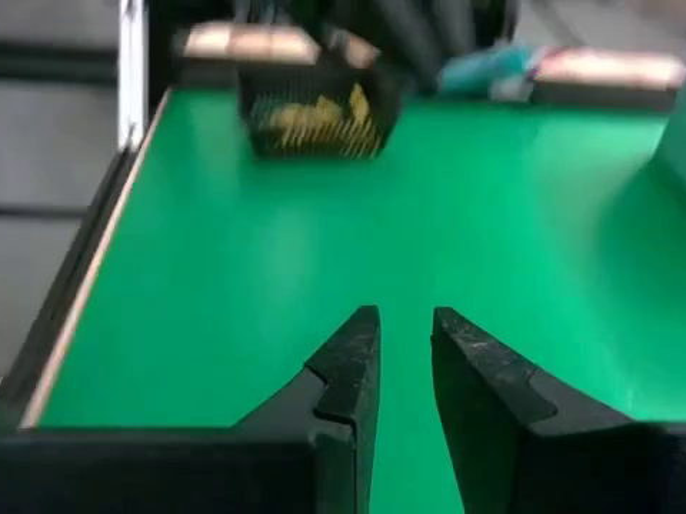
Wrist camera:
Operator: Compute the norm of the vector from the surface at 113,202 to the surface at 506,300. (in centimetres)
Robot: approx 33.9cm
Operator: need distance the surface at 480,367 to the surface at 185,59
(in centimetres)
Robot: Roughly 57.6cm.
Operator: Camera distance of the surface at 185,59? (in centimetres)
Robot: Roughly 55.2cm from the viewpoint.
Operator: Does the surface at 480,367 appear deeper in the image than the surface at 506,300? (yes/no)
Robot: No
Operator: Estimate how far from the lens the surface at 320,386 is. (in centimetres)
Robot: I'd estimate 6.9cm.
Operator: Which of the two, the surface at 130,216 or the surface at 605,420, is further from the camera?
Robot: It's the surface at 130,216.
